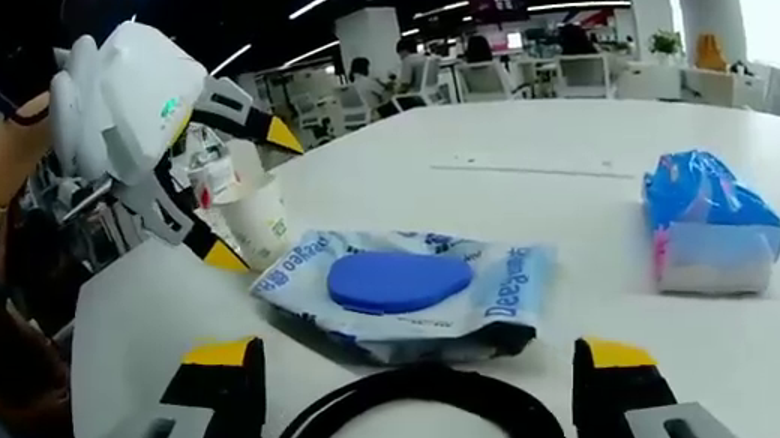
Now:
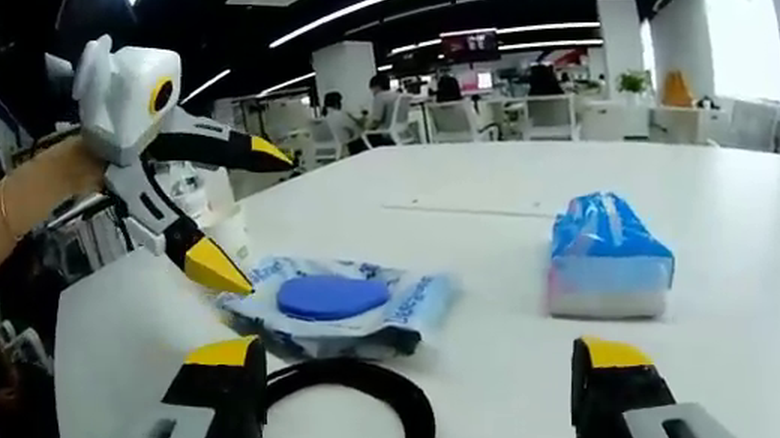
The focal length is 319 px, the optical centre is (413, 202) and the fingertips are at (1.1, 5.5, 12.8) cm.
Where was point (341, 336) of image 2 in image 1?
[428, 338]
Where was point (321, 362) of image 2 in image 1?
[398, 370]
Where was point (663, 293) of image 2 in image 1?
[770, 266]
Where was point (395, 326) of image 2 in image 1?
[502, 321]
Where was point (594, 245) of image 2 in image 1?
[712, 211]
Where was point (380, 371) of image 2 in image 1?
[482, 379]
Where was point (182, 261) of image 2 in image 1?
[202, 249]
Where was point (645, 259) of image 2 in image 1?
[760, 229]
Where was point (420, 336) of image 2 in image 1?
[535, 332]
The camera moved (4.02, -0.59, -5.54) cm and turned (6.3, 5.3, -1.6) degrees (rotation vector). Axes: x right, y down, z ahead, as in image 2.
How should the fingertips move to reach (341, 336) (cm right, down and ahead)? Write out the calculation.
In image 1: (428, 338)
Lens distortion: too large to triangulate
Depth ≈ 20.4 cm
Right of the camera ≈ -5.0 cm
Down from the camera ≈ 9.4 cm
From the fingertips = (right, down, depth) − fingertips = (-5.0, 9.4, 20.4) − (1.1, 5.5, 12.8) = (-6.1, 3.9, 7.6) cm
Between the fingers? no
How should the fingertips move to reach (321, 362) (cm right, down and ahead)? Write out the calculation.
In image 1: (398, 370)
Lens distortion: too large to triangulate
Depth ≈ 19.5 cm
Right of the camera ≈ -6.4 cm
Down from the camera ≈ 11.2 cm
From the fingertips = (right, down, depth) − fingertips = (-6.4, 11.2, 19.5) − (1.1, 5.5, 12.8) = (-7.5, 5.7, 6.7) cm
Between the fingers? no
